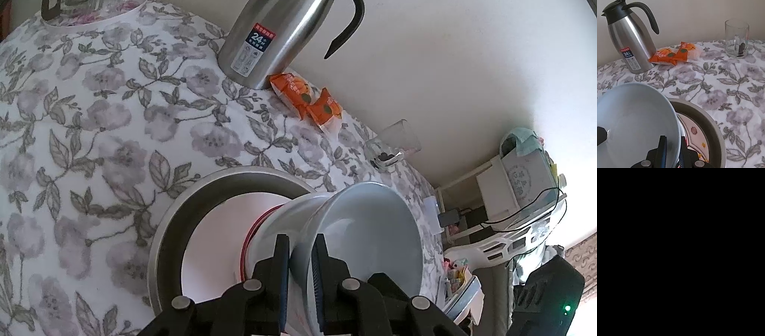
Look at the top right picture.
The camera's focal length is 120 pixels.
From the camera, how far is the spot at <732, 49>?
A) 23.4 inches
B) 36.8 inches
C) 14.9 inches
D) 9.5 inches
C)
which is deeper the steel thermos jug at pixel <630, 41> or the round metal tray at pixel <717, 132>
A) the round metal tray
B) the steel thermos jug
B)
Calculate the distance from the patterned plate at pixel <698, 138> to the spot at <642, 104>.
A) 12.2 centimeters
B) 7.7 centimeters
A)
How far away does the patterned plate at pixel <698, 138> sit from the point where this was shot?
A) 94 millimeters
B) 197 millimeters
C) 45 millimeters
B)
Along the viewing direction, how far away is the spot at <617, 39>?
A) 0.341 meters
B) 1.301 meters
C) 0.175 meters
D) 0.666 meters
A)
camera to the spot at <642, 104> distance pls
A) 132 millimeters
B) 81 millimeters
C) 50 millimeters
A)
